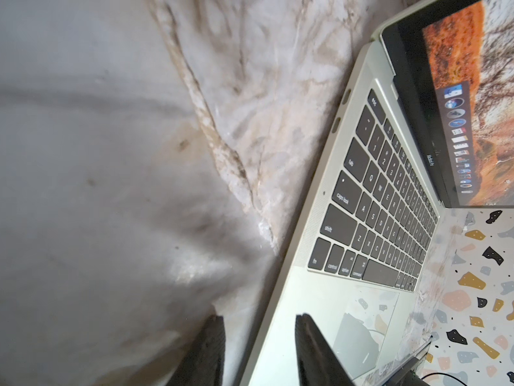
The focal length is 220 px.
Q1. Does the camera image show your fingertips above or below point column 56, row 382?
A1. above

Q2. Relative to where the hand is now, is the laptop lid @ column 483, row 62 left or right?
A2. right

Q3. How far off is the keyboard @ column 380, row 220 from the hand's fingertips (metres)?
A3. approx. 0.125 m

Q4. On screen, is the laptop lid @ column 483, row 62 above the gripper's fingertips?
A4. yes

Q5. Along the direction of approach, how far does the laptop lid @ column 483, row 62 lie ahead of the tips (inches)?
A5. approx. 2.9 in

